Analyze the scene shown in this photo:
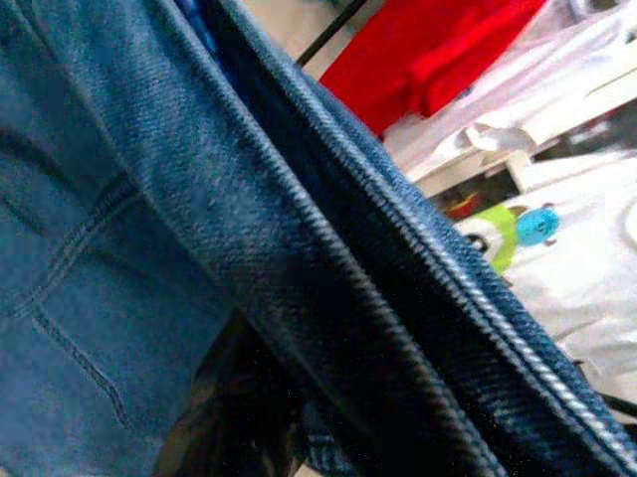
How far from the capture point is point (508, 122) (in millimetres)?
602

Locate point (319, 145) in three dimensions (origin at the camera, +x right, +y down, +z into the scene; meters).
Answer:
(0.000, -0.013, 0.060)

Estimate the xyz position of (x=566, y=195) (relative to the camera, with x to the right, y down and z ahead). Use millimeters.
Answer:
(474, -71, 759)

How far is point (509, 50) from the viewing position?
649 mm

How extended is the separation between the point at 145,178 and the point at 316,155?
0.097 feet

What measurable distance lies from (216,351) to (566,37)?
28.81 inches

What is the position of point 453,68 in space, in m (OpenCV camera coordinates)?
(0.204, -0.249, 0.603)

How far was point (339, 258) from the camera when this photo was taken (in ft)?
0.193

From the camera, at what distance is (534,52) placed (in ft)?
2.046

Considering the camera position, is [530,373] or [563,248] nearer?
[530,373]

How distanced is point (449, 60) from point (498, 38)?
0.071m

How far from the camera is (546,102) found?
0.574 meters

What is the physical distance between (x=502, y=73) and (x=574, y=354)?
1.596 ft

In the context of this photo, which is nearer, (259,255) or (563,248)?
(259,255)

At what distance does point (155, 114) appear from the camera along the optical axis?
66mm

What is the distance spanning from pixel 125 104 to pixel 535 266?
81.9cm

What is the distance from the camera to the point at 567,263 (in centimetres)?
71.8

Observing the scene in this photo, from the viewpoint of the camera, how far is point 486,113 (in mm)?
635

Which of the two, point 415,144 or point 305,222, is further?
point 415,144

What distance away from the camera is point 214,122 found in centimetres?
6.3

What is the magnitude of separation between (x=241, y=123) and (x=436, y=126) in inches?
27.52
